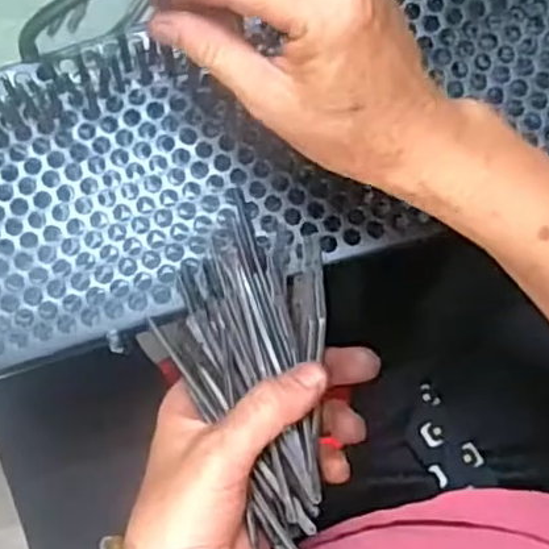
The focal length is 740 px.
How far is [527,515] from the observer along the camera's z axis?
1.386 ft

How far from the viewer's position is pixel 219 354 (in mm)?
328

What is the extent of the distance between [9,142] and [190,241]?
0.10m

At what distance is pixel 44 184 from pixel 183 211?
6.9 cm

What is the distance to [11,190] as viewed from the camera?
0.34 meters

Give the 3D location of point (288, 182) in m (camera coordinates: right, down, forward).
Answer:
(0.005, -0.045, 0.361)

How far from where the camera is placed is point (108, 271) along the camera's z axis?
13.62 inches

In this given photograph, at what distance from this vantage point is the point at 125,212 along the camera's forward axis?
1.151 ft

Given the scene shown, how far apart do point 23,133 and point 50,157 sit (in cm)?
1.8

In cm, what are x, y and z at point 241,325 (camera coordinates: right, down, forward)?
(-1.6, 2.3, 33.2)

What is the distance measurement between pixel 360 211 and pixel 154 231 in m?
0.10

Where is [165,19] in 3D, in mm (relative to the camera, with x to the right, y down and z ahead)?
(-45, -104, 295)

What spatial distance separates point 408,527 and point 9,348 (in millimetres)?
243

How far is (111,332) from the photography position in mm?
345

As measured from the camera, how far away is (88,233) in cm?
34.8

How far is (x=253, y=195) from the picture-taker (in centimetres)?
35.6

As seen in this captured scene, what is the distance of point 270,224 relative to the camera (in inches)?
13.95
